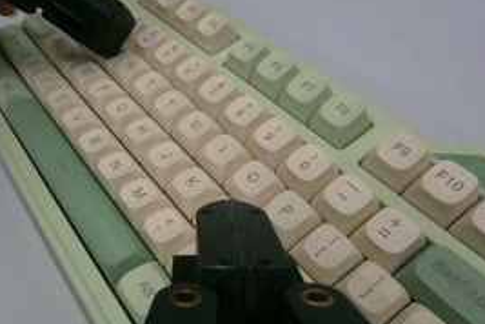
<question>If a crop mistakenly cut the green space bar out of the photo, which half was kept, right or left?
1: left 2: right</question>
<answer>2: right</answer>
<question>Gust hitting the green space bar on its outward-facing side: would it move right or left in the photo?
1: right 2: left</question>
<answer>1: right</answer>
